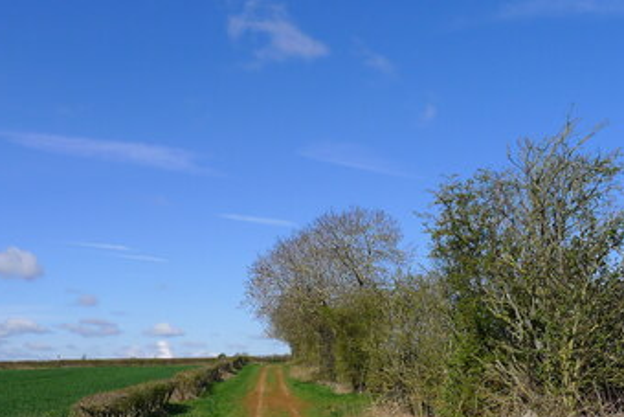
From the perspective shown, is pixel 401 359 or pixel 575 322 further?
pixel 401 359

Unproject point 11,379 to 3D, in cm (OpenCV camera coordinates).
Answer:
(-3445, 1960, 6840)

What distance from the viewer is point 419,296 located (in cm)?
2036

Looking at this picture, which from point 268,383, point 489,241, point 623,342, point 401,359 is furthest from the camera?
point 268,383

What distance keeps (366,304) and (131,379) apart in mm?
40641

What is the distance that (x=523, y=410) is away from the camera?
42.0 feet

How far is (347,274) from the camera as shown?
47260mm

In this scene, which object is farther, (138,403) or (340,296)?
(340,296)

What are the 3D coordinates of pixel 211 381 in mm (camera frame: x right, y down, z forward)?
(-8628, 14973, 53869)

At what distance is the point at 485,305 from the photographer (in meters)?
14.5

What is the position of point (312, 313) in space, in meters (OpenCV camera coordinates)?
(-0.01, 7.50, 45.61)

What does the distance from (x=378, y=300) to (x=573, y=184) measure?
15.2 m

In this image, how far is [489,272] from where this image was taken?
1424 cm

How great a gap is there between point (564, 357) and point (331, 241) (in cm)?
3544

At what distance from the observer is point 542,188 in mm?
14160

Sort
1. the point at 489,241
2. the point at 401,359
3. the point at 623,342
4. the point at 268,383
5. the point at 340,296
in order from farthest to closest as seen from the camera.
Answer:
1. the point at 268,383
2. the point at 340,296
3. the point at 401,359
4. the point at 489,241
5. the point at 623,342

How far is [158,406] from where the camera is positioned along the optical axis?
94.5ft

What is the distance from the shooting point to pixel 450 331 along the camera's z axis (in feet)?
57.2

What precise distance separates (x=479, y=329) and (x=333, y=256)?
108 feet

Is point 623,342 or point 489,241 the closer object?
point 623,342

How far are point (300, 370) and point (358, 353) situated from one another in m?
29.1

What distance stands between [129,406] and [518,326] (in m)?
15.7

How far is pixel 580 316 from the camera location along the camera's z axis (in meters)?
12.4
